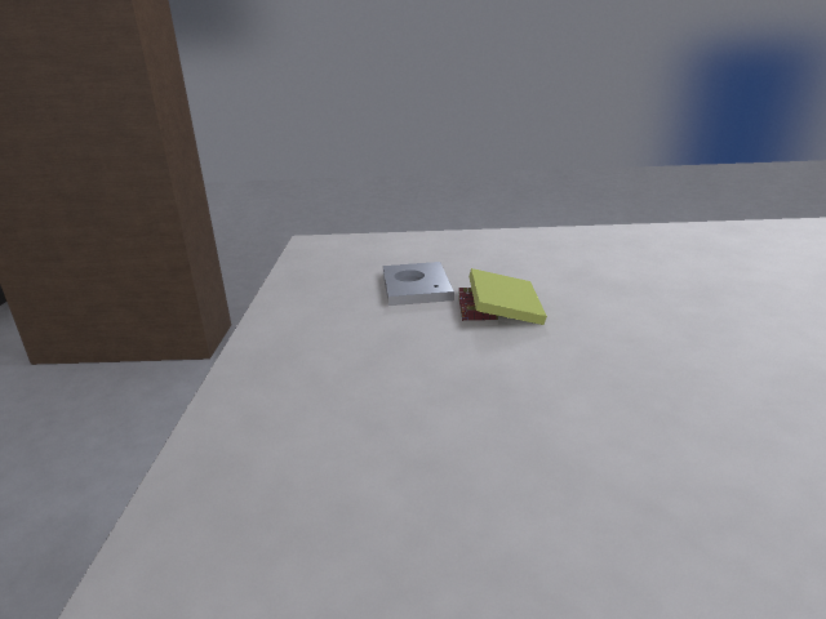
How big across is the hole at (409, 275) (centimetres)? About 3.7 cm
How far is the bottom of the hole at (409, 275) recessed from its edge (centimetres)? About 0.8 cm
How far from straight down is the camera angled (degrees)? About 65 degrees
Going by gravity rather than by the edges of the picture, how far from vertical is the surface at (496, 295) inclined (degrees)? About 75 degrees
